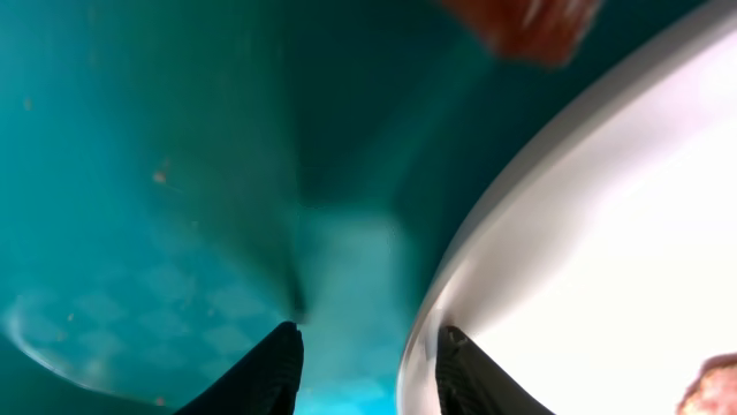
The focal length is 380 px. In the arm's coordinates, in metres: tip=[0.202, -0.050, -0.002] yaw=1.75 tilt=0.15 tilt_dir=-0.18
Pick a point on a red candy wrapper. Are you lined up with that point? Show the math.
Red candy wrapper: pixel (533, 30)
Spot straight below the gripper: (367, 324)
Gap right in the image ≈ 0.026 m
Gap up in the image ≈ 0.072 m
Image right, in the arm's axes = (cos(yaw), sin(yaw)) = (cos(1.75), sin(1.75)) = (-0.178, 0.984)
Image up, in the arm's axes = (-sin(yaw), cos(yaw)) = (-0.984, -0.178)
Move = gap right × image right + gap up × image up = 0.026 × (-0.178, 0.984) + 0.072 × (-0.984, -0.178) = (-0.075, 0.013) m
Goal = tip + move = (0.202, -0.050) + (-0.075, 0.013) = (0.127, -0.037) m
Length of the move = √((-0.075)² + 0.013²) = 0.076 m
Lined up (within 0.02 m)? 0.076 ≥ 0.02, so no
